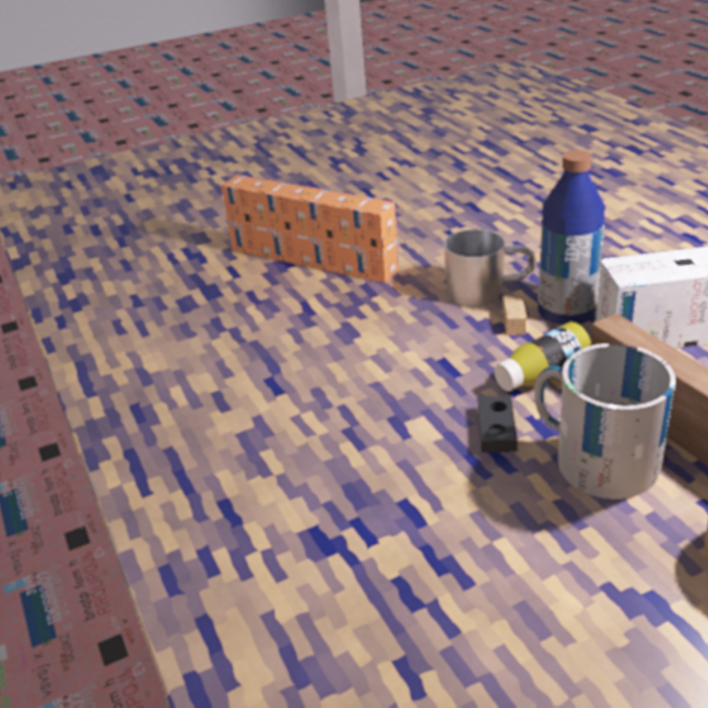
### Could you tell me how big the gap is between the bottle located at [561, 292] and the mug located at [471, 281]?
24 mm

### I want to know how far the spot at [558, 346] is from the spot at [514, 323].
94 mm

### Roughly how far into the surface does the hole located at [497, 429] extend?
6 mm

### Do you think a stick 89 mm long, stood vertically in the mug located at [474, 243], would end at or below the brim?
no

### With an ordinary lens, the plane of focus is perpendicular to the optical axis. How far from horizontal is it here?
55 deg

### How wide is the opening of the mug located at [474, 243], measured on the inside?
70 mm

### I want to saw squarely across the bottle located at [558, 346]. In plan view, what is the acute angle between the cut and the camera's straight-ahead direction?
33 deg

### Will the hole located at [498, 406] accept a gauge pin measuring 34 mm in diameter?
no

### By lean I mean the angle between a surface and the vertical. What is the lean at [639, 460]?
1 deg

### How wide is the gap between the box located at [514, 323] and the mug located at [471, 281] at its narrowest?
22 mm

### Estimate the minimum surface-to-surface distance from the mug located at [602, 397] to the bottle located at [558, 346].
60 mm

